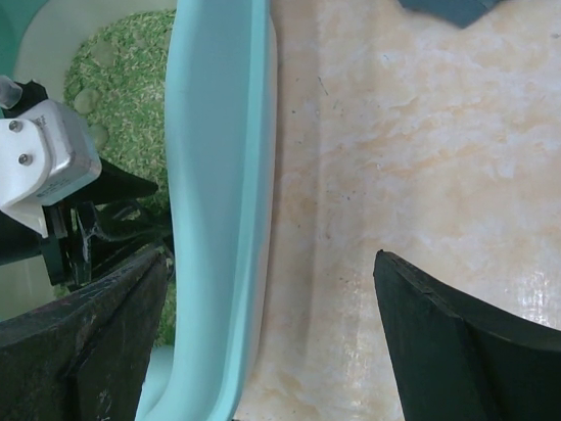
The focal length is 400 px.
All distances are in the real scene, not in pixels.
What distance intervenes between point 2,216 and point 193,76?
15.1cm

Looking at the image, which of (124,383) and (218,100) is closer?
(124,383)

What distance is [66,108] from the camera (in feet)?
0.69

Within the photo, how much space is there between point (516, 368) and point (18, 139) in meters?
0.22

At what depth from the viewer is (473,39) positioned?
350mm

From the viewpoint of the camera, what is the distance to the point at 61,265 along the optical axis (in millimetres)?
258

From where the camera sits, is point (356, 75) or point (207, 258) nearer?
point (207, 258)

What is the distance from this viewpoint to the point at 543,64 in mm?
325

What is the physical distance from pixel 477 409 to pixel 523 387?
0.02 m

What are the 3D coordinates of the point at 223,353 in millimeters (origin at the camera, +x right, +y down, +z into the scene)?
(-41, 101, 285)

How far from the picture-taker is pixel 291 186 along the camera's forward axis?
1.303 ft

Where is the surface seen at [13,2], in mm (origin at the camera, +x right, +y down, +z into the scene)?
(-287, -224, 423)

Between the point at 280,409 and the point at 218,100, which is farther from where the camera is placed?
the point at 280,409

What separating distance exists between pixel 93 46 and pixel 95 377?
19.78 inches

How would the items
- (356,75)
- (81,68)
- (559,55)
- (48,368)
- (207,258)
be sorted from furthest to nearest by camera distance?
(81,68)
(356,75)
(559,55)
(207,258)
(48,368)

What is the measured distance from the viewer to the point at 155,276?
13.8 cm

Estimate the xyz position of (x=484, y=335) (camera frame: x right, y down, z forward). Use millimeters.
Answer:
(37, 23, 73)

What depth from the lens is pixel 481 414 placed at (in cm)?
7.3

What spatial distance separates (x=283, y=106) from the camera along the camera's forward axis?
1.362 ft

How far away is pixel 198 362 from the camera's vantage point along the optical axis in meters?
0.28

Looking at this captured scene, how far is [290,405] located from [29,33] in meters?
0.50

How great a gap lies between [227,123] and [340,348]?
217mm

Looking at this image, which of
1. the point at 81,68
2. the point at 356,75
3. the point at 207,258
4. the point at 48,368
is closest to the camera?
the point at 48,368
